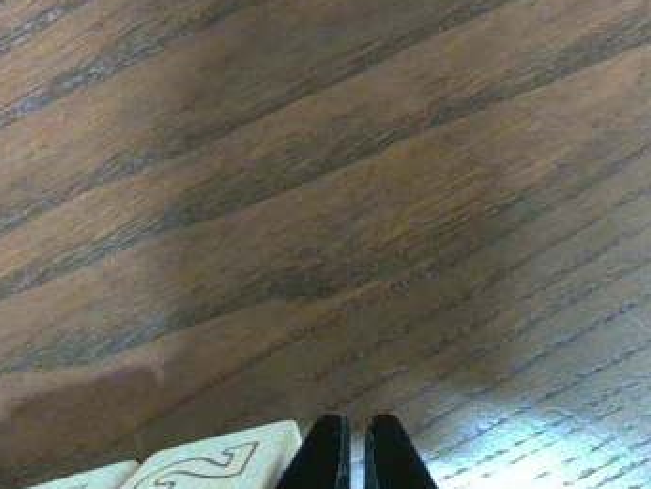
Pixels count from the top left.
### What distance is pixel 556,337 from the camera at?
Approximately 11 centimeters

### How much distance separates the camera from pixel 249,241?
Approximately 11 centimeters

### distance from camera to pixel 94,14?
Approximately 11 centimeters

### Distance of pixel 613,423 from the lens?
Approximately 11 centimeters

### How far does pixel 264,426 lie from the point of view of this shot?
Approximately 12 centimeters

